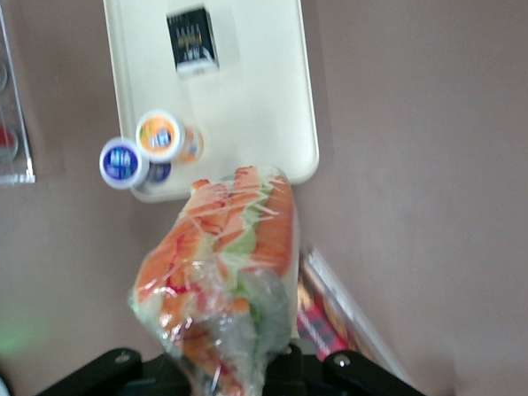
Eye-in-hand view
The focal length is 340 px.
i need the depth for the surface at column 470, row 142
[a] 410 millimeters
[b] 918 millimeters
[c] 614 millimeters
a

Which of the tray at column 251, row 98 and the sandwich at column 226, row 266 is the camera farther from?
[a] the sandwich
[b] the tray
b

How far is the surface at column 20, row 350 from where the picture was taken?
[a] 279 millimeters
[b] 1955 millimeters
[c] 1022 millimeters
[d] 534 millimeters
d

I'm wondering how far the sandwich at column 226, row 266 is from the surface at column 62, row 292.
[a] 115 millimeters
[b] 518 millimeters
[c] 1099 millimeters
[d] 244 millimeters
b

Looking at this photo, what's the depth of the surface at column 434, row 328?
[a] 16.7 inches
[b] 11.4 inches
a

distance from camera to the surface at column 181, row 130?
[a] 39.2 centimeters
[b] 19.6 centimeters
a

